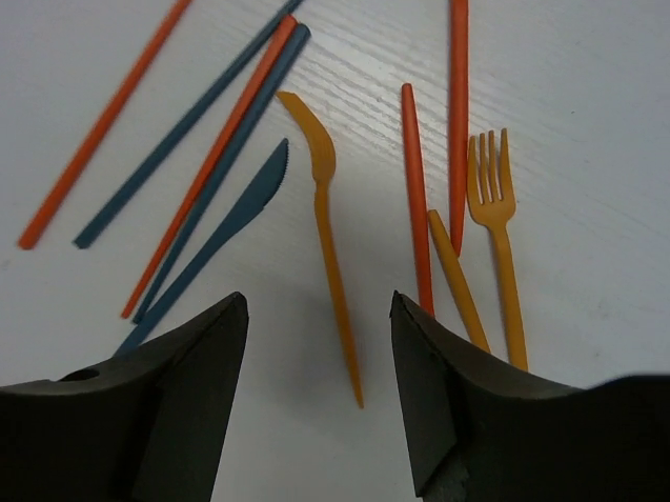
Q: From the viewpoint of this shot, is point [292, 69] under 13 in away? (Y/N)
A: Y
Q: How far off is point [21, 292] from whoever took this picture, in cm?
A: About 25 cm from the camera.
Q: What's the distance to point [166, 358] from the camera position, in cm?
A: The depth is 8 cm.
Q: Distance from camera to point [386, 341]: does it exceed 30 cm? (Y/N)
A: N
